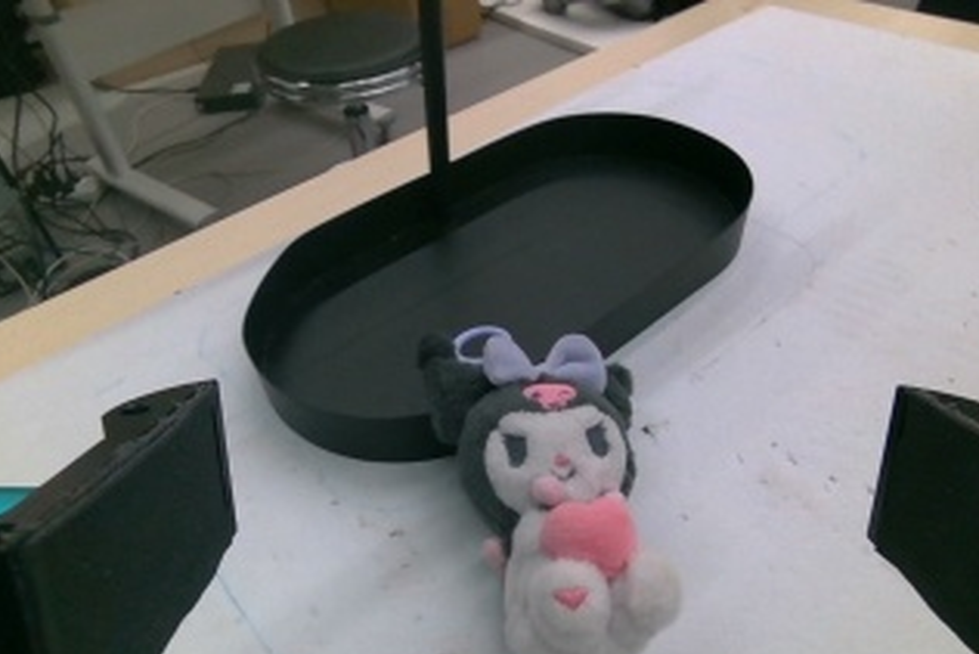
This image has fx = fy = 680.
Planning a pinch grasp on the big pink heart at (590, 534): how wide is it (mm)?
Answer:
Something like 27 millimeters.
